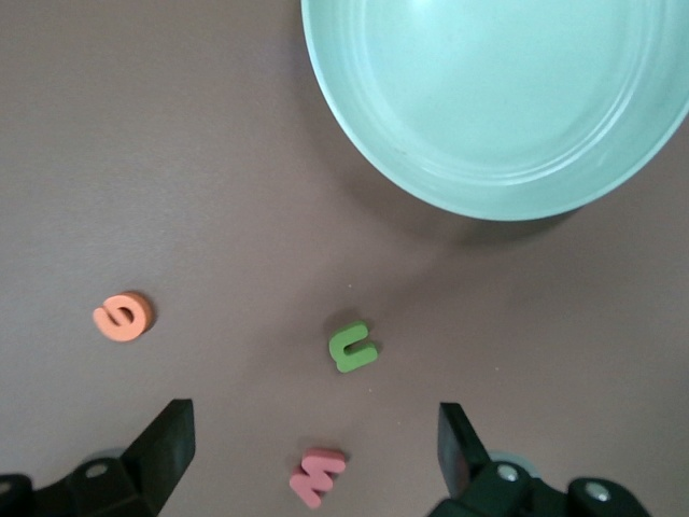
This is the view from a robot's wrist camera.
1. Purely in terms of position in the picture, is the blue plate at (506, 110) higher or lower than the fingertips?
In the picture, the blue plate at (506, 110) appears higher than the fingertips.
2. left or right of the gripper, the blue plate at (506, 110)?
For alignment with the blue plate, the direction of travel is right.
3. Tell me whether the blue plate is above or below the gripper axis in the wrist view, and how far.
The up/down offset of the blue plate from the tool axis, in the tool frame, is 13.1 cm up.
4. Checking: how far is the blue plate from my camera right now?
The distance from the camera to the blue plate is 21.6 cm.
